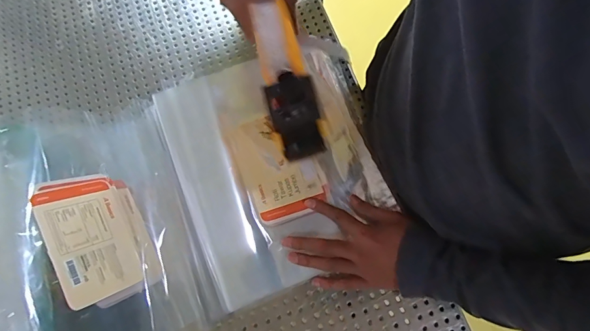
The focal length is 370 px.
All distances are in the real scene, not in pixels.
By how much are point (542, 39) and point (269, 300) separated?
0.38 metres

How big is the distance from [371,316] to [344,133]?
0.23 metres

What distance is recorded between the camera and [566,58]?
184 millimetres

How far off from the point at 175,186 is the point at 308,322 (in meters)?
0.24

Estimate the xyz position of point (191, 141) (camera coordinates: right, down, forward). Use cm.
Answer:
(-14.1, -3.3, 51.3)

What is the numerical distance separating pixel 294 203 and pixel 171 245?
0.532ft

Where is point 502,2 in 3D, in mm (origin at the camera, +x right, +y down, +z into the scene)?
(111, -88, 201)

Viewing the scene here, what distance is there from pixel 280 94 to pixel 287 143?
0.169ft

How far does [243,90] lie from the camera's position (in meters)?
0.53

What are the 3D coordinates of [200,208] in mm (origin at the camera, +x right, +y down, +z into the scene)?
(-125, 56, 493)

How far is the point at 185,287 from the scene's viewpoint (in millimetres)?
446

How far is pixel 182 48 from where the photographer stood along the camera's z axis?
0.57 meters

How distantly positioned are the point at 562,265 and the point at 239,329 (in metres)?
0.34

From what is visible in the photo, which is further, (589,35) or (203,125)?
(203,125)

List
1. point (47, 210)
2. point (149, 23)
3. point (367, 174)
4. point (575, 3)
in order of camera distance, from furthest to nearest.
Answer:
point (149, 23) > point (367, 174) > point (47, 210) > point (575, 3)

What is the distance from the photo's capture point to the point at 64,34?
23.02 inches

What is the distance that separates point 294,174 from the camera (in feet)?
1.59

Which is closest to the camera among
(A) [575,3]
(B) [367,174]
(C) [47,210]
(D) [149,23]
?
(A) [575,3]

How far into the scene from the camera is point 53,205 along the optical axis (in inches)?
15.78

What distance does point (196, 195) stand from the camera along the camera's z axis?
19.55 inches

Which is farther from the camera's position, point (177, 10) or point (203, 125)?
point (177, 10)

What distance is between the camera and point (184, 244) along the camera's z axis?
1.547 feet

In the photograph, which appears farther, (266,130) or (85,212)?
(266,130)
